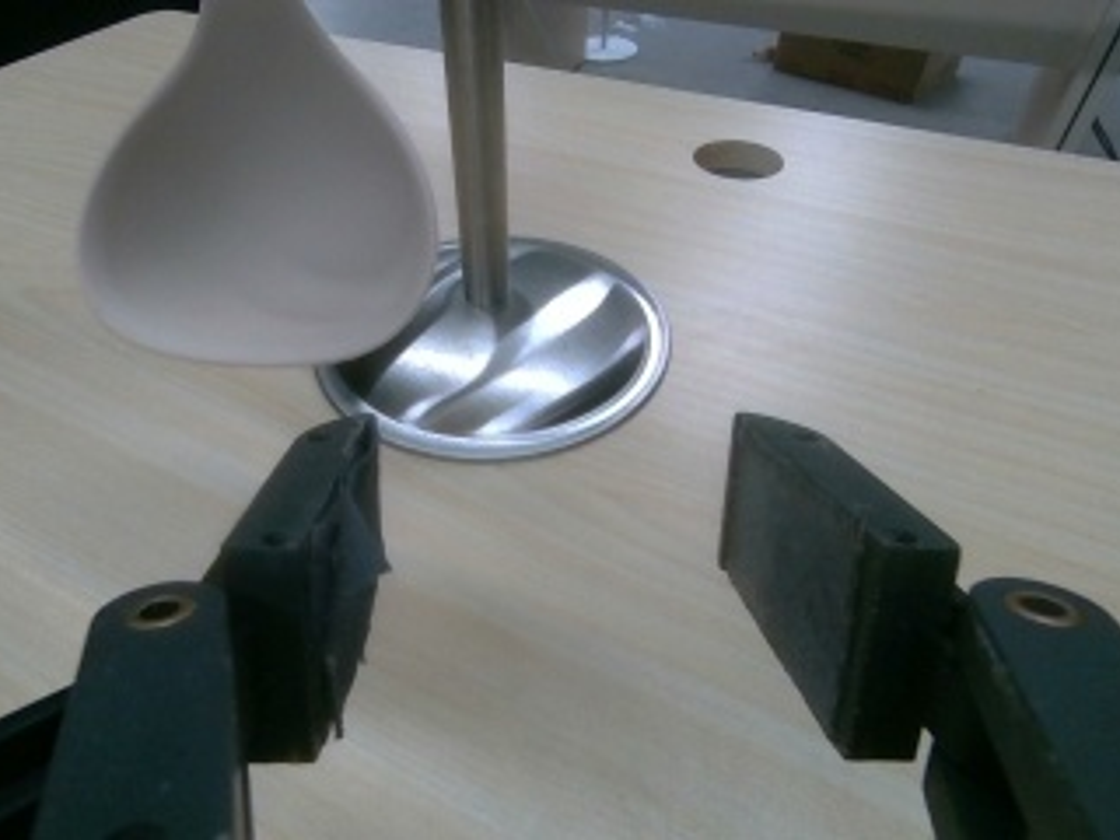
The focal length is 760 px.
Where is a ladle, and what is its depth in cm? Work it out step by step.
Position in the image: (257, 236)
Endpoints: (96, 182), (425, 182)
Size in pixels = 425 − 96 = 329 px
True size ≈ 7.8 cm
Depth = focal length × true size ÷ size in pixels = 760 × 7.8 ÷ 329 = 18.0 cm
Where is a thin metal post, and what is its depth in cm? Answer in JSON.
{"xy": [467, 75], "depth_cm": 24.7}
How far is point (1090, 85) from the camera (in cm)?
131.6
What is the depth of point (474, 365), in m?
0.306
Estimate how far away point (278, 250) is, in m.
0.190
